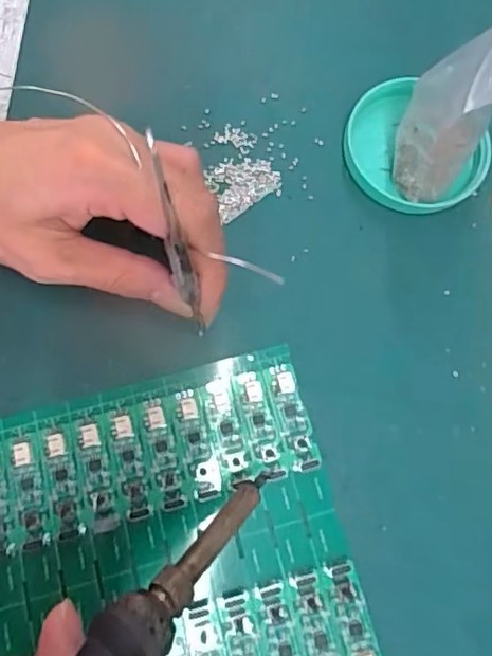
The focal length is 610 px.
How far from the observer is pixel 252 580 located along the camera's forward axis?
0.865ft

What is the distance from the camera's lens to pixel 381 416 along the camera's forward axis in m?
0.279

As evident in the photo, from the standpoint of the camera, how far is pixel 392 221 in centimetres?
29.1

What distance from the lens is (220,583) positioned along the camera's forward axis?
261mm

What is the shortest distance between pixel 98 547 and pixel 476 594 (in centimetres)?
14.7

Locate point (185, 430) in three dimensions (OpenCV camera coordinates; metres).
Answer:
(-0.027, 0.039, 0.267)

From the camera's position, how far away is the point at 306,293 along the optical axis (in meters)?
0.283

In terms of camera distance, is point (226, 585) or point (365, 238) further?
point (365, 238)

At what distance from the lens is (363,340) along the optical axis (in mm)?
283

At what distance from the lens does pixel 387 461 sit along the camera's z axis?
0.277m

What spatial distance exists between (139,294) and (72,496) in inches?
3.42

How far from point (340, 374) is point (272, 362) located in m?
0.030

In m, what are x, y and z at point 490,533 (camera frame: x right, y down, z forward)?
(0.095, 0.076, 0.276)

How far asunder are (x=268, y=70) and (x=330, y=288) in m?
0.117

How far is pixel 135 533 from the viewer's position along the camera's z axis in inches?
10.22

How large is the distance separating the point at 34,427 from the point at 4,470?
0.019m

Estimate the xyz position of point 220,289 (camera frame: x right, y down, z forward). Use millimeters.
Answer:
(-11, -17, 237)

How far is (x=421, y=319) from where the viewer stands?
287mm
